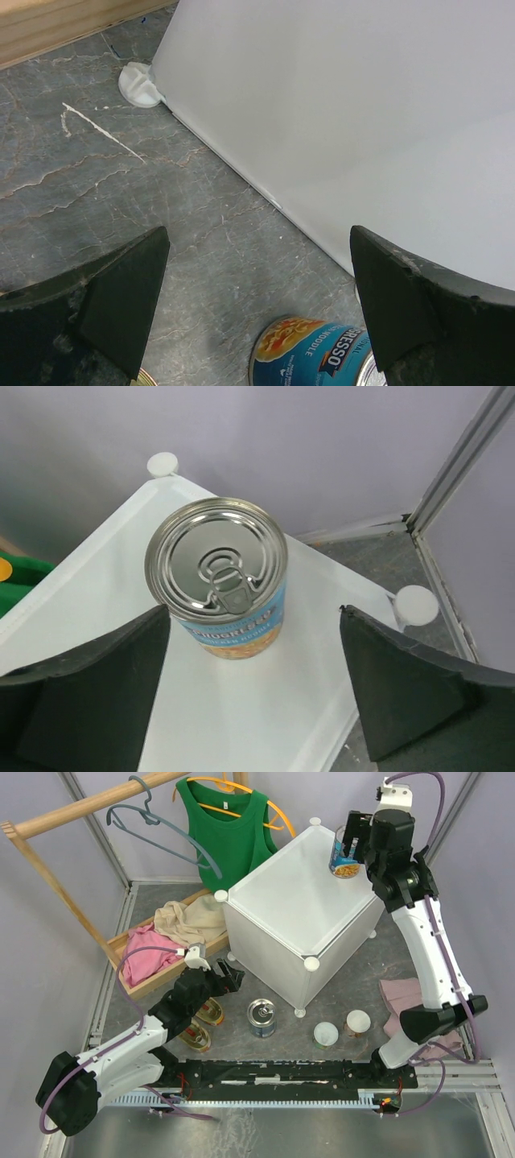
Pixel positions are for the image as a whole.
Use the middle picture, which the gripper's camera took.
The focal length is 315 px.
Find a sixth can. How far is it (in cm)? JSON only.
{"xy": [219, 575], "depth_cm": 18.6}
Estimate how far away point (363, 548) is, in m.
0.66
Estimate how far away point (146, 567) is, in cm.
18.5
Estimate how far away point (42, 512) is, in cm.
47.0
